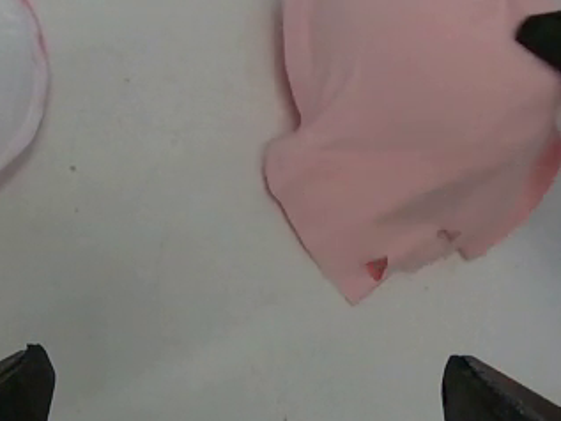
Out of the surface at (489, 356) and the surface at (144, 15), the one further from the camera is the surface at (489, 356).
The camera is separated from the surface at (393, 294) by 45.5cm.
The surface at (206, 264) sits 38.7cm from the camera.
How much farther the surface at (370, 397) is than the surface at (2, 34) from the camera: 6.1cm.
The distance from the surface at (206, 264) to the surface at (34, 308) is 9.8cm.
